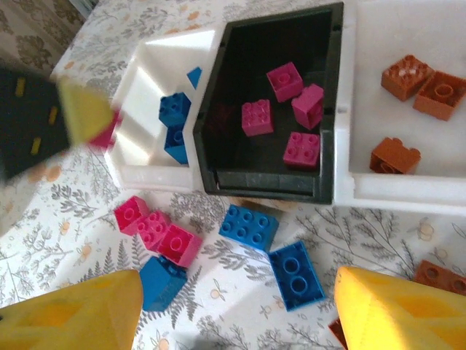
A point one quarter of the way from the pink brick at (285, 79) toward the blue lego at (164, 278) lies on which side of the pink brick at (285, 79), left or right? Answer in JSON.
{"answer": "left"}
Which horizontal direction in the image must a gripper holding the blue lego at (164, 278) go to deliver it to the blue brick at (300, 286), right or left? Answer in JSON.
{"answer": "right"}
